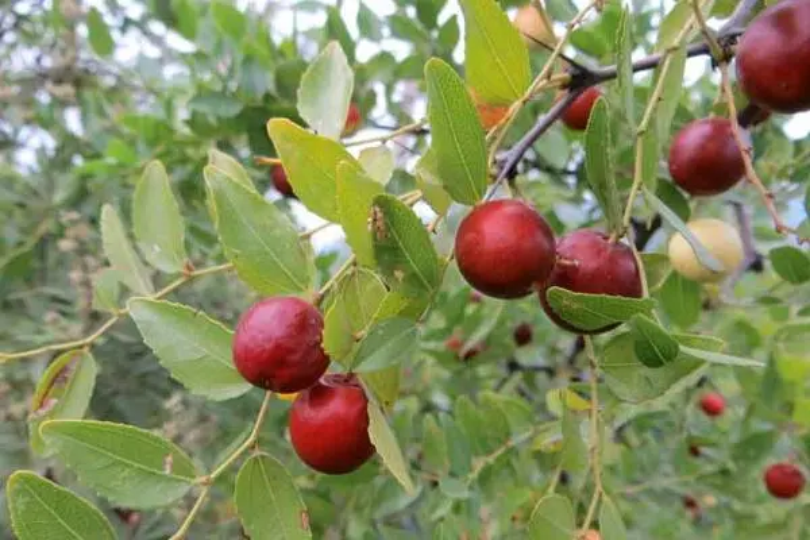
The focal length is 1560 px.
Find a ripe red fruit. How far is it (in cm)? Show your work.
Location: (591, 272)
Endpoints: (540, 297), (632, 251)
Size in the image = √((632 − 540)² + (297 − 251)²) = 103 px
True size ≈ 1.9 cm
Distance = focal length × true size / size in the image = 1560 × 1.9 / 103 = 28.8 cm
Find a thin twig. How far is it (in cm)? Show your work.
Location: (748, 155)
Endpoints: (720, 65), (780, 232)
Size in the image = √((780 − 720)² + (232 − 65)²) = 177 px
True size ≈ 3.3 cm
Distance = focal length × true size / size in the image = 1560 × 3.3 / 177 = 29.1 cm
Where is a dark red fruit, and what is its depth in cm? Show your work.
Location: (332, 425)
Endpoints: (331, 375), (332, 473)
Size in the image = √((332 − 331)² + (473 − 375)²) = 98 px
True size ≈ 1.8 cm
Distance = focal length × true size / size in the image = 1560 × 1.8 / 98 = 28.7 cm
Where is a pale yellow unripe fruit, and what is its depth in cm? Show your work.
Location: (713, 243)
Endpoints: (670, 261), (741, 239)
Size in the image = √((741 − 670)² + (261 − 239)²) = 74 px
True size ≈ 2.1 cm
Distance = focal length × true size / size in the image = 1560 × 2.1 / 74 = 44.3 cm
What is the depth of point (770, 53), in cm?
28.4
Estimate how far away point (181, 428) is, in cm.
50.8
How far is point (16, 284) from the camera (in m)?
0.53
